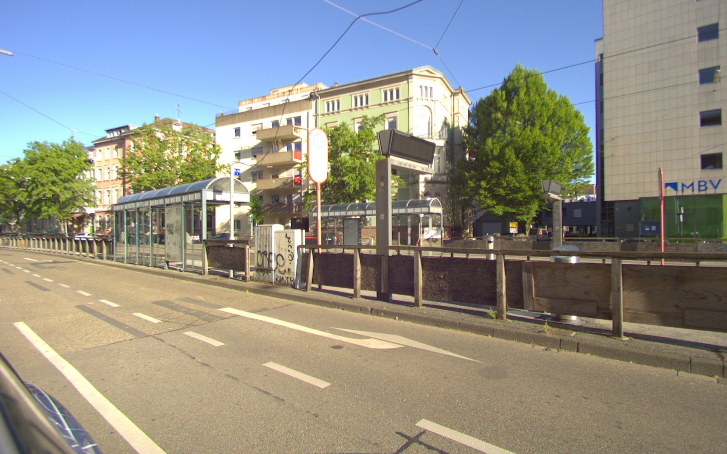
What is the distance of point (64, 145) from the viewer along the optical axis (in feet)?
184

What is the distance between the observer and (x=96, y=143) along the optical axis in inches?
2354

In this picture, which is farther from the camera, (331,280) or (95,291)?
(95,291)

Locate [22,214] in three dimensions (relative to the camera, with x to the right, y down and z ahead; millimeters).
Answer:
(-53744, -1729, 60467)

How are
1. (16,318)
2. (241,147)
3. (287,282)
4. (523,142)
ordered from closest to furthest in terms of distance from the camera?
(16,318) → (287,282) → (523,142) → (241,147)

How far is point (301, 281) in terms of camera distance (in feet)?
28.8

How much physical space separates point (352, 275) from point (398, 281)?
111 cm

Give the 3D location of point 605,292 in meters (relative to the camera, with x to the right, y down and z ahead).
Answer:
(3.09, 0.81, 4.71)

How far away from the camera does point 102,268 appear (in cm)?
1558

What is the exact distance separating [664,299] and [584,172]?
32.2 metres

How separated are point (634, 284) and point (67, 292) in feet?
38.3

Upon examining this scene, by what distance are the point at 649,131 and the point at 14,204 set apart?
285 feet

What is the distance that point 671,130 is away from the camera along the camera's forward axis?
30.8 meters

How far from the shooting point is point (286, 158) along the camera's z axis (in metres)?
40.4

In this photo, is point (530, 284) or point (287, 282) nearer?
point (530, 284)

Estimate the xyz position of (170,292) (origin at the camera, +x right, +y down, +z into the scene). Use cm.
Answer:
(-462, 160, 930)

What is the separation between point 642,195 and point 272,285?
35.0m

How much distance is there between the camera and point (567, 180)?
29842 mm

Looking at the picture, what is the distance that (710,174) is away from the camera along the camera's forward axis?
29.2 m

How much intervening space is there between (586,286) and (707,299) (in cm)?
114

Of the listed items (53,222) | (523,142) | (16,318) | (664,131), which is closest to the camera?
(16,318)

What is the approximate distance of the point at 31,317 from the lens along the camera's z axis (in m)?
6.65

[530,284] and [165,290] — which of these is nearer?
[530,284]
